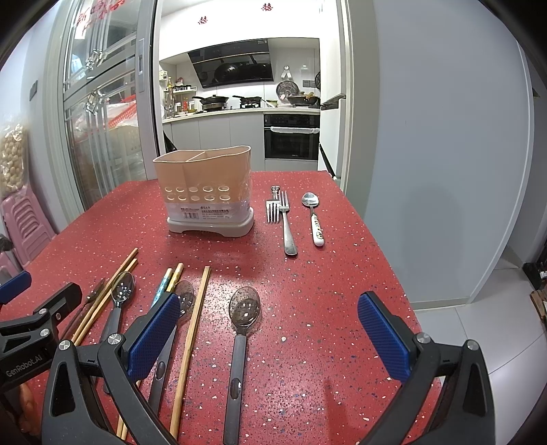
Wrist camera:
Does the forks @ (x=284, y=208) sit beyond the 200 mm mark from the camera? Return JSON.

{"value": true}

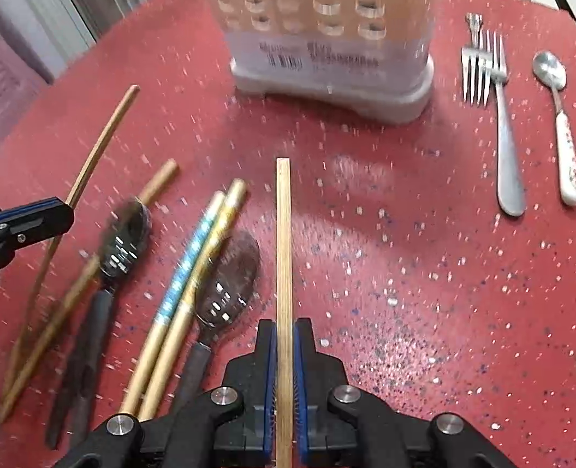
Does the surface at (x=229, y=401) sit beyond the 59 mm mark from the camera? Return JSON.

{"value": true}

